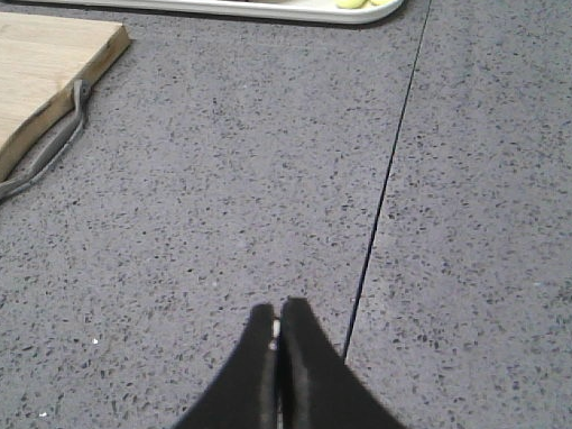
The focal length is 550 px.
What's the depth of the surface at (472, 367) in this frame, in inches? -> About 8.9in.
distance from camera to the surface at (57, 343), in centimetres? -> Looks like 25.6cm.
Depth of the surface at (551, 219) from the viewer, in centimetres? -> Maybe 26.9cm.
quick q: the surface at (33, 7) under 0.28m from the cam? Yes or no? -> No
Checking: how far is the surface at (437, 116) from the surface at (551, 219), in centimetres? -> Estimated: 9.0cm.
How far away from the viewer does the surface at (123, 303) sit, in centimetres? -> Looks like 26.5cm.
